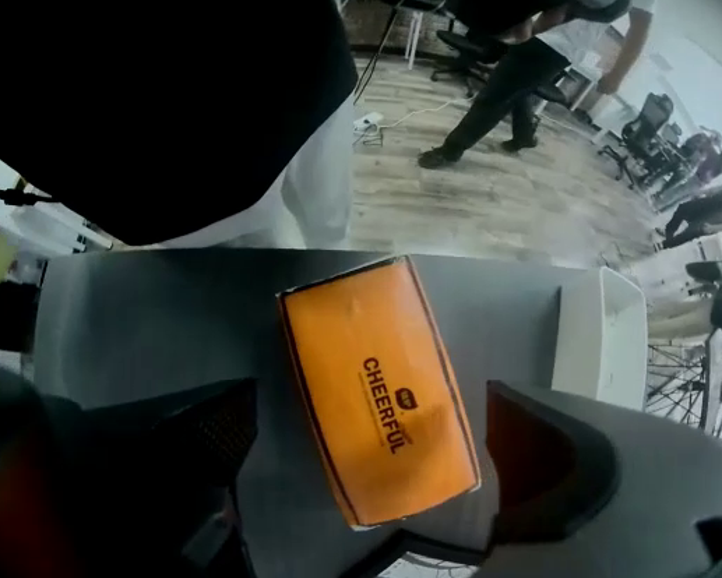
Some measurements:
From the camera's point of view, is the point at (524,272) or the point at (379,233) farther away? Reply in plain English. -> The point at (379,233) lies farther out.
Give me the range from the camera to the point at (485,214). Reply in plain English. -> The depth is 112.7 centimeters.
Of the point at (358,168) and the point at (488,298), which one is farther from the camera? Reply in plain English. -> The point at (358,168) is the more distant one.
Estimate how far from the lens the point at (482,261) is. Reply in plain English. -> Looks like 21.6 centimeters.
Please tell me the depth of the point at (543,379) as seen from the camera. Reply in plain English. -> I'd estimate 18.0 centimeters.
